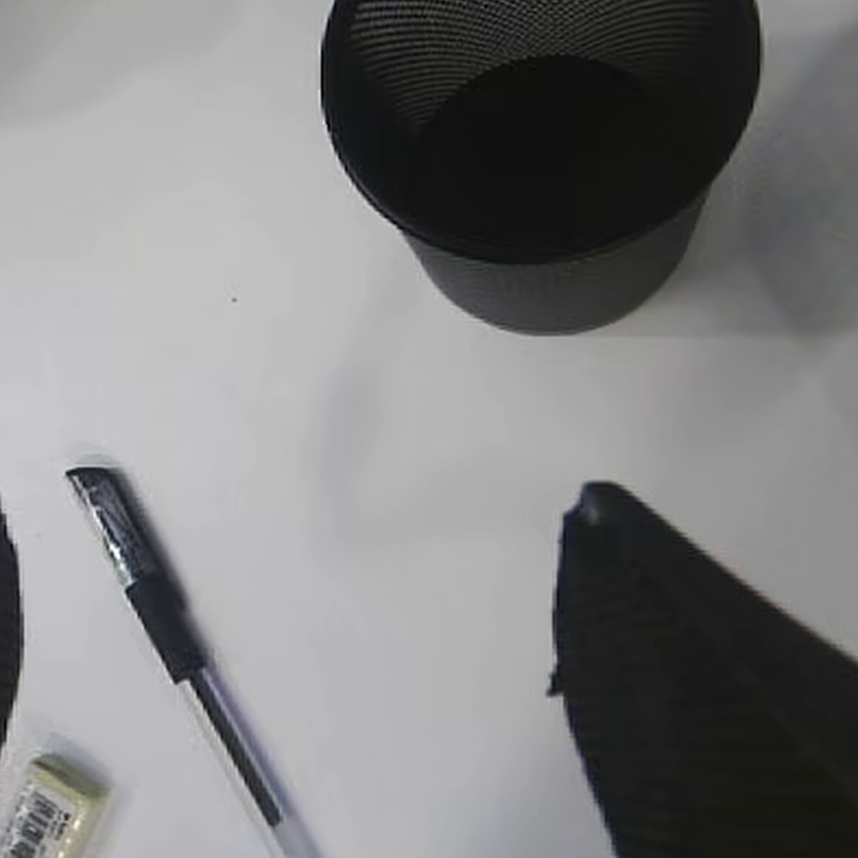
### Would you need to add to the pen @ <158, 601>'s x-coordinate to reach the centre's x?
yes

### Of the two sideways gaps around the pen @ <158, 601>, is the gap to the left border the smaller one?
yes

